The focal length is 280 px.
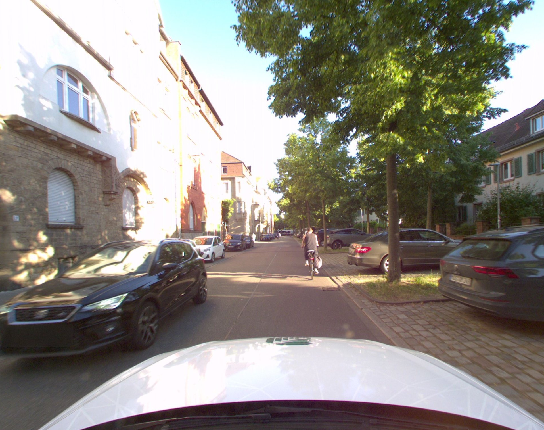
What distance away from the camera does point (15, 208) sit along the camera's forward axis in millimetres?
8590

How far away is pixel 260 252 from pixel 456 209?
17.3 meters

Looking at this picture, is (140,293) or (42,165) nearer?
(140,293)

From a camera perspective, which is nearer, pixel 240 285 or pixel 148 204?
pixel 240 285

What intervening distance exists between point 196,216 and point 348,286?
18.8 metres

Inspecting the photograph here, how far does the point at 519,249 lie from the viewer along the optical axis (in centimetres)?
362

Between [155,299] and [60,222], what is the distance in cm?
864

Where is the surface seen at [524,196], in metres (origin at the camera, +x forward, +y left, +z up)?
(14.81, -14.11, 1.03)

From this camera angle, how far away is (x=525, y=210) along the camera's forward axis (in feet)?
46.5

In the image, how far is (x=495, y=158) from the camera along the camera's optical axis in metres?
16.9

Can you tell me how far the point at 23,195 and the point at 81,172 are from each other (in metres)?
2.72

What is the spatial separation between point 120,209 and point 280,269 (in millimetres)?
8403

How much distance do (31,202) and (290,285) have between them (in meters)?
8.54

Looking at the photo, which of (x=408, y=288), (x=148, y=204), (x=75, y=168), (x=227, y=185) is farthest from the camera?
(x=227, y=185)

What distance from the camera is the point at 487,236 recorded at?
4.22 meters

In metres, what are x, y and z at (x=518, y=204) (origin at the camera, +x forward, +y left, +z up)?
(14.89, -13.86, 0.57)

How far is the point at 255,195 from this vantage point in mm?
66063

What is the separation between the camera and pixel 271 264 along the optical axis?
1317 centimetres

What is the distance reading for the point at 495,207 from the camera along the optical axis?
15.7 m

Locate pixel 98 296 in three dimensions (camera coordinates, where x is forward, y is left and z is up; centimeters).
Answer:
(369, 229, -107)

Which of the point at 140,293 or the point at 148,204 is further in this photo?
the point at 148,204

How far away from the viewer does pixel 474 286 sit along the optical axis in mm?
3864

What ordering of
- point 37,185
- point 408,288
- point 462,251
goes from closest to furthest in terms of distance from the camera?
1. point 462,251
2. point 408,288
3. point 37,185
